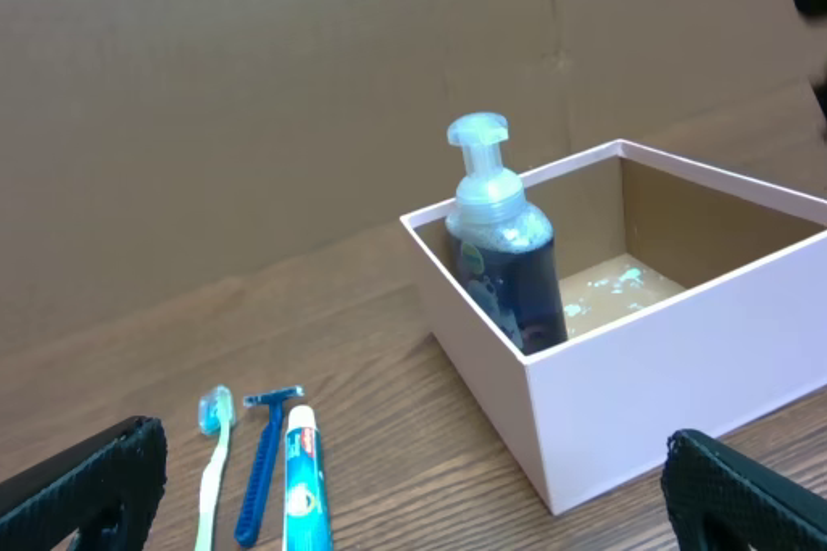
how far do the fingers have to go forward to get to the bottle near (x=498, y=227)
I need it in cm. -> 20.0
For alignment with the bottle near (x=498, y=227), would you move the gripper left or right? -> right
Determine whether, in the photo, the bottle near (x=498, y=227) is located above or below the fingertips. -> above
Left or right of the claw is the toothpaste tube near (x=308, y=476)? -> left
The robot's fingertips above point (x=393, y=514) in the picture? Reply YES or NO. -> YES
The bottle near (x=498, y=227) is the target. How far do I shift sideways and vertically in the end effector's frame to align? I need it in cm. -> 4.7 to the right; 3.9 down
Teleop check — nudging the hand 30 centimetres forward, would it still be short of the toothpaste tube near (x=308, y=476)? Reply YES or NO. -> NO
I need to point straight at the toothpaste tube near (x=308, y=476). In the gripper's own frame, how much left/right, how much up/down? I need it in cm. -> 5.9 to the left; 16.8 down
